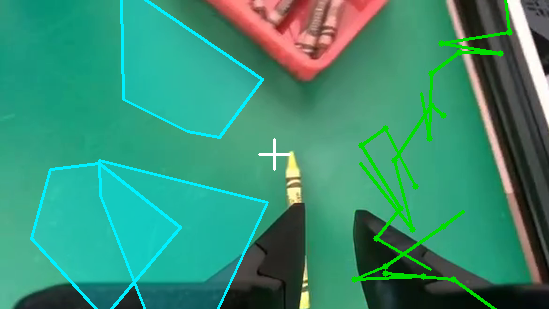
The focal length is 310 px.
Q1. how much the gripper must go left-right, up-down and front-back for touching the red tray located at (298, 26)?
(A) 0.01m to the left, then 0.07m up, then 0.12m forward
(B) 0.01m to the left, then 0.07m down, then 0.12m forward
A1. A

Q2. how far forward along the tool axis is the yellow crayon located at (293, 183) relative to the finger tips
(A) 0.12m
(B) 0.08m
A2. B

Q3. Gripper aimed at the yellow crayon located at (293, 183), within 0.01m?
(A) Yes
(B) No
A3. B

